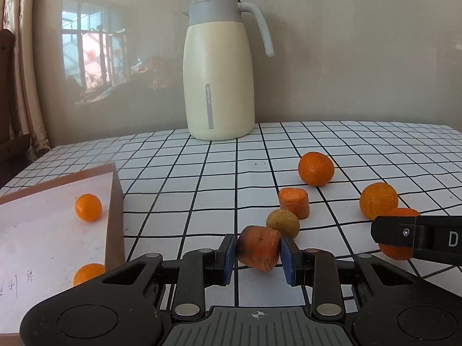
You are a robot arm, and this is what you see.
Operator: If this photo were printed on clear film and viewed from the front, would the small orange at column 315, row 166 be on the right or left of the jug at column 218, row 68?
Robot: right
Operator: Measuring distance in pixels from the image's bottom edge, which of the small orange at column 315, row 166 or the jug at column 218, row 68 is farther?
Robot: the jug
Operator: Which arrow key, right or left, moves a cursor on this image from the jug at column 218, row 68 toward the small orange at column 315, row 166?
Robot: right
